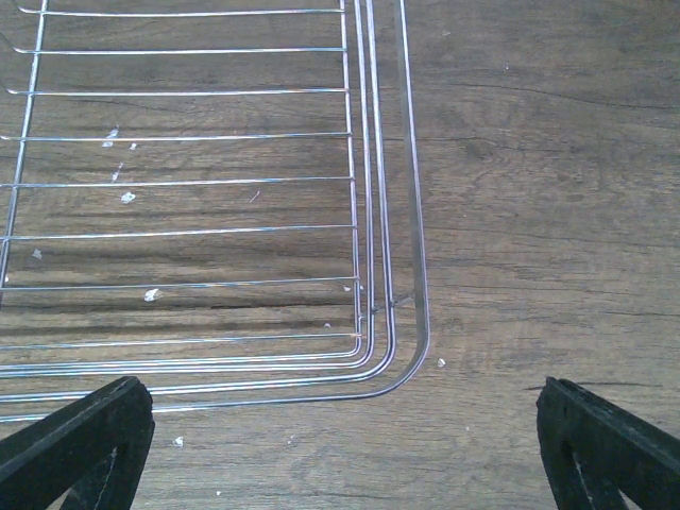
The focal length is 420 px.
The z-distance from the camera to point (x=622, y=241) is 0.26 m.
The vector from point (x=404, y=460) to point (x=538, y=234) has a length of 0.16 m.
Judging by eye, point (x=538, y=234) is 0.26 m from the camera.
Point (x=618, y=261) is at a depth of 0.26 m.
Between point (x=404, y=460) and point (x=674, y=186), the one that lies farther from the camera is point (x=674, y=186).
